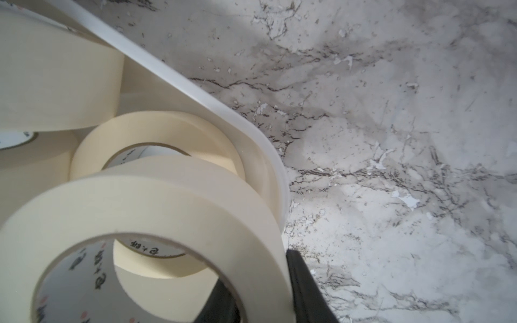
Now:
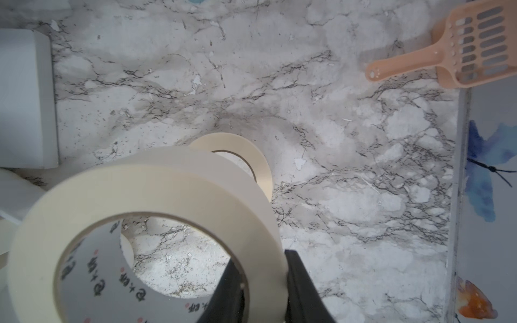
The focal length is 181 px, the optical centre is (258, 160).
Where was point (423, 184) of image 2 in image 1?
out of view
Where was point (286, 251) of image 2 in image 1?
moved
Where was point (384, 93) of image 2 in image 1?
out of view
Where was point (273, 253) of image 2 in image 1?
moved
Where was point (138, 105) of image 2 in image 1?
out of view
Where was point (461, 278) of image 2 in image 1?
out of view
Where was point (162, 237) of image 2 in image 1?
[299, 177]
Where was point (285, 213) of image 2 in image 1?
[458, 204]
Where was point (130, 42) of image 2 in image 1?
out of view
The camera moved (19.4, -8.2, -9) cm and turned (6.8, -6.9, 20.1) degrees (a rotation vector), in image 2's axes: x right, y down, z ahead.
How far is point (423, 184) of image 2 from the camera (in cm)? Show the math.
Same point in image 1: out of view, so can't triangulate
Depth ≈ 24.8 cm
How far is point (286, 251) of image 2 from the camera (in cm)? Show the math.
Same point in image 1: it moved, so can't triangulate
Depth ≈ 9.2 cm
